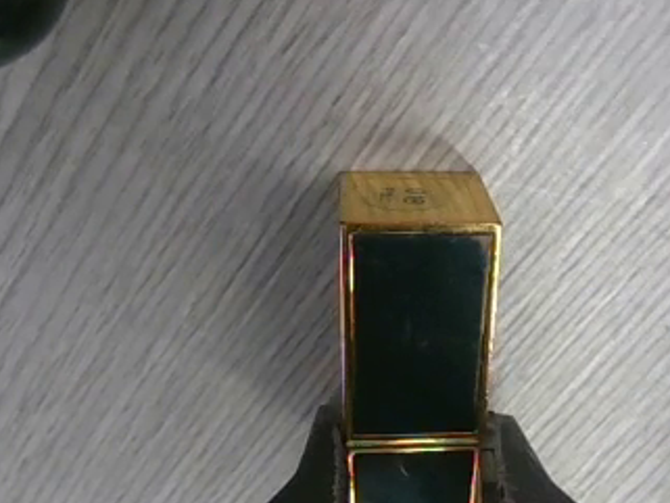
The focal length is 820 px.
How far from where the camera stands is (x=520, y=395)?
0.490 feet

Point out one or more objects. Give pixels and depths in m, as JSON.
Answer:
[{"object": "gold-black stick", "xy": [420, 322], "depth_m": 0.119}]

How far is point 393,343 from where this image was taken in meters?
0.121

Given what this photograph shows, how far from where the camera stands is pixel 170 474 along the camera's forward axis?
0.510ft

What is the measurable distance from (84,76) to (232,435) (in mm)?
66

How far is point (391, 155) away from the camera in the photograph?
0.132 metres

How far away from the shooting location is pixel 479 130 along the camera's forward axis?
5.12 inches

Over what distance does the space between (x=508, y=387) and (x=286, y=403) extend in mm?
41

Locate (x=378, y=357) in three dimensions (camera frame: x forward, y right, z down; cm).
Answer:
(12.2, 0.7, 1.6)

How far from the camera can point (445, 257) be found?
11.5cm

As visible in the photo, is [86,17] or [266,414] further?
[266,414]

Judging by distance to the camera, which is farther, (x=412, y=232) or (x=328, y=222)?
(x=328, y=222)

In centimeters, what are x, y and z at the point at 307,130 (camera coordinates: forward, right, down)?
(13.0, -0.4, -1.8)

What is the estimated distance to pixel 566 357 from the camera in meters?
0.146

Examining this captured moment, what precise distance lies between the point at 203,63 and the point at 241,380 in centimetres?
5.5

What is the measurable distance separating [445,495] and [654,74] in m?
0.075

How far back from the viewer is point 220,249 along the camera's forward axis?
138 mm
